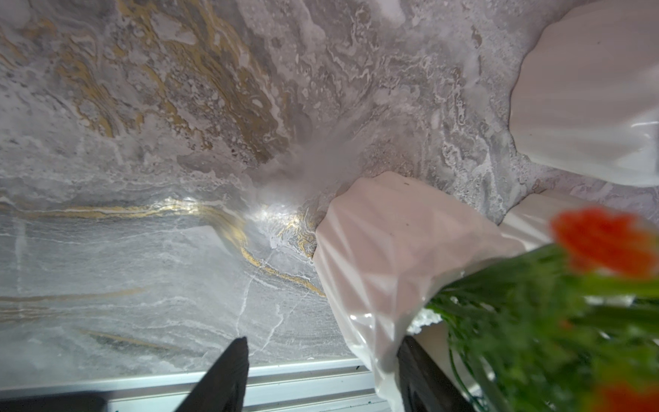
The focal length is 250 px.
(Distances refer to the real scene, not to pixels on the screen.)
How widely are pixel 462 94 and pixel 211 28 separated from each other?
5.52 inches

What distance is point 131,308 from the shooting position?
0.137 meters

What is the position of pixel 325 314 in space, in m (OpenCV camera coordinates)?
(-0.003, 0.075, 0.185)

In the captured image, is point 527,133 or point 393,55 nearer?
point 393,55

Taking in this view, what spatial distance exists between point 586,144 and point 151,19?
0.713 feet

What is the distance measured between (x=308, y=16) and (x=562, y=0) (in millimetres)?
159

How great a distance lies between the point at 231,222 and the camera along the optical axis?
0.452 ft

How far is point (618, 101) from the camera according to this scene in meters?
0.122

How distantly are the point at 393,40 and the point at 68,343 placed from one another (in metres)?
0.230

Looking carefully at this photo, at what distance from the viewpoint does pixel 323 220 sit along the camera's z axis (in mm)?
151

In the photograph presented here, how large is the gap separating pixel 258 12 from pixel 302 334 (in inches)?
7.21

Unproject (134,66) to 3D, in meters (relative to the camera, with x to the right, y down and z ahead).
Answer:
(-0.080, -0.054, 0.101)

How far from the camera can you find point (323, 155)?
14.1 cm

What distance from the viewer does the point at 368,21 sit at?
0.124 metres

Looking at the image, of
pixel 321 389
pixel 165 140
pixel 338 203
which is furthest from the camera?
pixel 321 389

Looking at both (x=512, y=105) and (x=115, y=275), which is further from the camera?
(x=512, y=105)

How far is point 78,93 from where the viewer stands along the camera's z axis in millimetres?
99

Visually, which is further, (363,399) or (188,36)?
(363,399)

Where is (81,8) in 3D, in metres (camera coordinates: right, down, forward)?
(-0.092, -0.068, 0.091)

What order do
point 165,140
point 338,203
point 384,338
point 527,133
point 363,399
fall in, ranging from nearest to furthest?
1. point 384,338
2. point 165,140
3. point 338,203
4. point 527,133
5. point 363,399

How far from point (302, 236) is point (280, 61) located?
0.294 feet

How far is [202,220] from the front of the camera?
0.132 meters

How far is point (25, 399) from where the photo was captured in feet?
0.445
